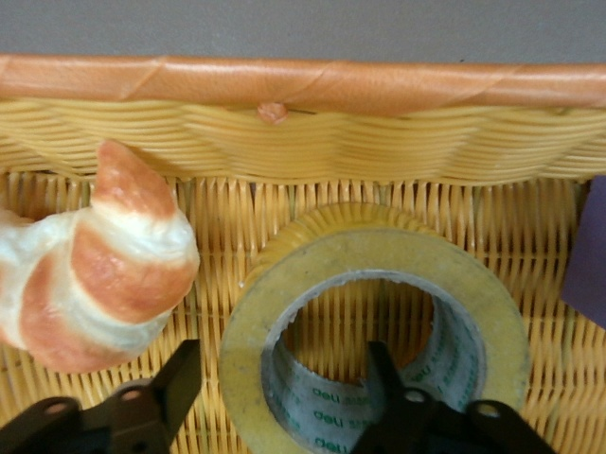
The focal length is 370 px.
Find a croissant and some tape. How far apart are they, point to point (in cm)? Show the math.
Croissant: pixel (105, 266), depth ≈ 12.3 cm
Tape: pixel (379, 260), depth ≈ 12.1 cm
Difference across the image ≈ 9.2 cm
Depth difference = 12.3 − 12.1 = 0.2 cm
Distance = √(difference across the image² + depth difference²) = √(9.2² + 0.2²) = 9.2 cm
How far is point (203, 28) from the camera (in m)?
0.153
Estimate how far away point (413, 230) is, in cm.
12.2
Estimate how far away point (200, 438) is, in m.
0.196
